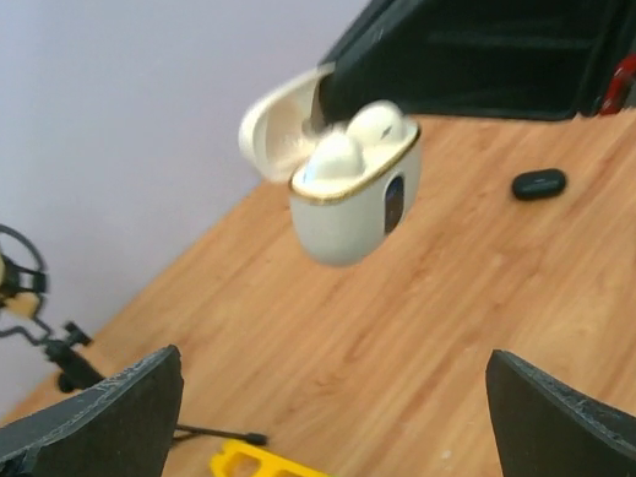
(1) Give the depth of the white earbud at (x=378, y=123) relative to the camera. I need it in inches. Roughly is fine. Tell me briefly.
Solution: The distance from the camera to the white earbud at (x=378, y=123) is 6 in.
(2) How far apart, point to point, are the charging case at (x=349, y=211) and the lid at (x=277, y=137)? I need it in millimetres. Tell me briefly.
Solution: The distance from the charging case at (x=349, y=211) to the lid at (x=277, y=137) is 29 mm.
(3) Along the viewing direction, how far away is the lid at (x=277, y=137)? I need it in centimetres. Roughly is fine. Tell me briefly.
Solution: The range from the camera to the lid at (x=277, y=137) is 14 cm.
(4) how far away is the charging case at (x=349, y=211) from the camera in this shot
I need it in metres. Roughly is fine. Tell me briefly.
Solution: The z-distance from the camera to the charging case at (x=349, y=211) is 0.14 m.
